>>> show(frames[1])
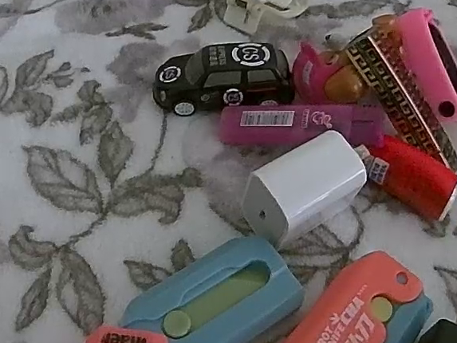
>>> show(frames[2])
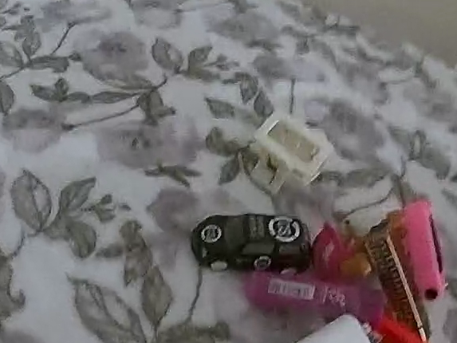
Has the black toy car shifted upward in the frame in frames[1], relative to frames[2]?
yes

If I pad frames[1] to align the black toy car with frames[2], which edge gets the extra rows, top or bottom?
top

